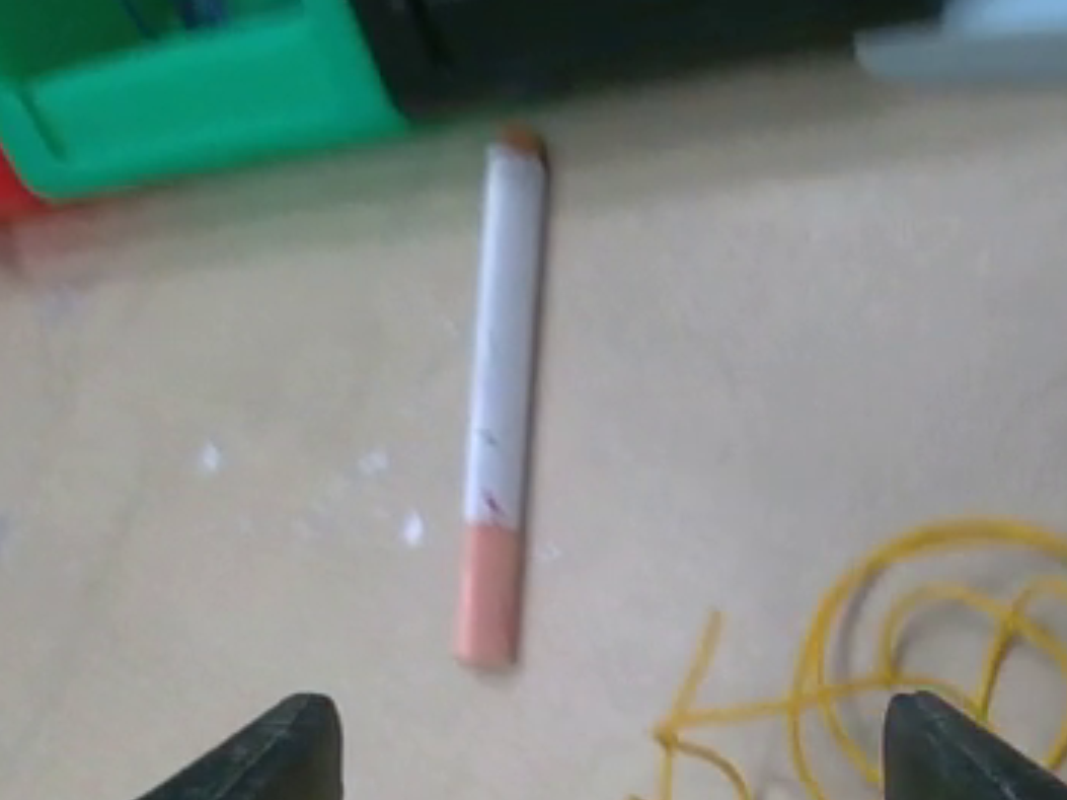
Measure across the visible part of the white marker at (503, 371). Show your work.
Actual span ≈ 12.4 cm
Edge pixels: (485, 668), (518, 130)
Span in the image = √((518 − 485)² + (668 − 130)²) = 539 px
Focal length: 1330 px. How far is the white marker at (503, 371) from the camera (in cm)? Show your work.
Depth = focal length × actual span ÷ span in the image = 1330 × 12.4 ÷ 539 = 30.6 cm
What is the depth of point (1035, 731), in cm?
23.6
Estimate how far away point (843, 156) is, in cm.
27.4
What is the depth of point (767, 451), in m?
0.270
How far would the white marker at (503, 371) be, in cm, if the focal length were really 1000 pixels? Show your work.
Depth = focal length × actual span ÷ span in the image = 1000 × 12.4 ÷ 539 = 23.0 cm
